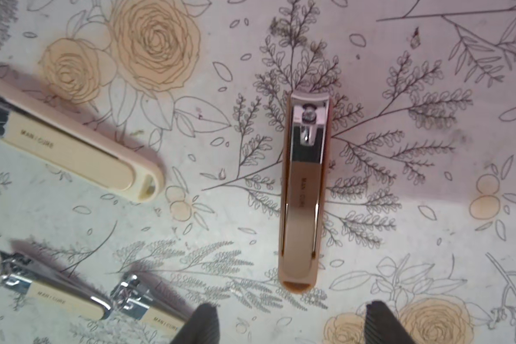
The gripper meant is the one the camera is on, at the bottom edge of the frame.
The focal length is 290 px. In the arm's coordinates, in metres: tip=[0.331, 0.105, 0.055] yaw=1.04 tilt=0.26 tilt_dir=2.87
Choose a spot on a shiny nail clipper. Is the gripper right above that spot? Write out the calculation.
Shiny nail clipper: pixel (307, 130)
Where the gripper would land: (297, 258)
Offset right in the picture ≈ 0.004 m
Offset up in the picture ≈ 0.056 m
Picture right, in the arm's axes = (cos(yaw), sin(yaw)) = (cos(1.04), sin(1.04)) = (0.506, 0.862)
Picture up, in the arm's axes = (-sin(yaw), cos(yaw)) = (-0.862, 0.506)
Move = offset right × picture right + offset up × picture up = 0.004 × (0.506, 0.862) + 0.056 × (-0.862, 0.506) = (-0.046, 0.032) m
New position = tip + move = (0.331, 0.105) + (-0.046, 0.032) = (0.285, 0.137) m
Distance to move = √((-0.046)² + 0.032²) = 0.056 m
Lined up (within 0.02 m)? 0.056 ≥ 0.02, so no
